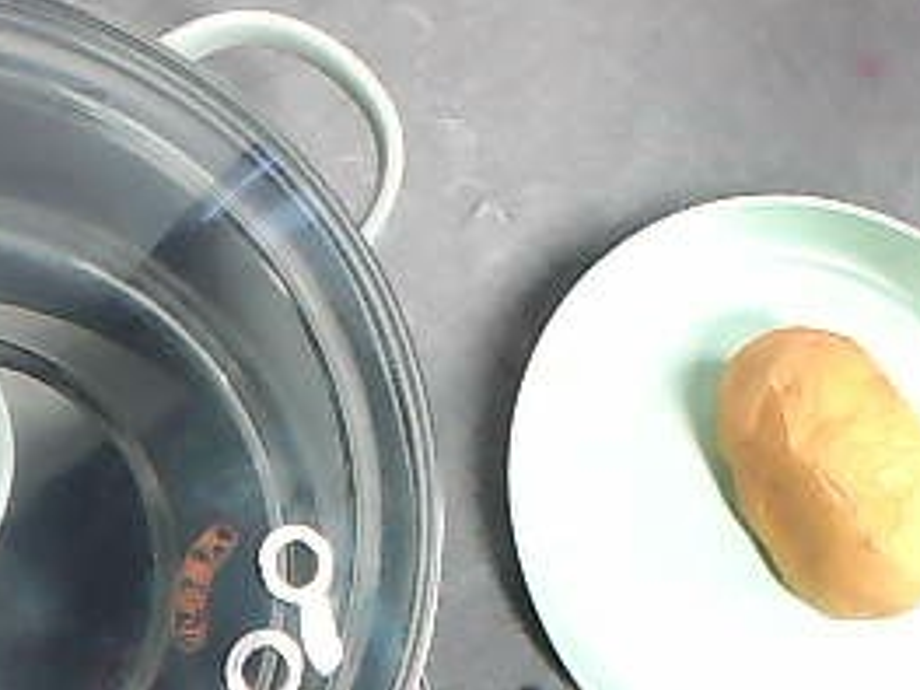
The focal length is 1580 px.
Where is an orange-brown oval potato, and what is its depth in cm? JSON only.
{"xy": [834, 460], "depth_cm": 46.9}
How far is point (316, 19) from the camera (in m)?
0.538
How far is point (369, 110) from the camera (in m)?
0.393
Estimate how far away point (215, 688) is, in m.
0.409
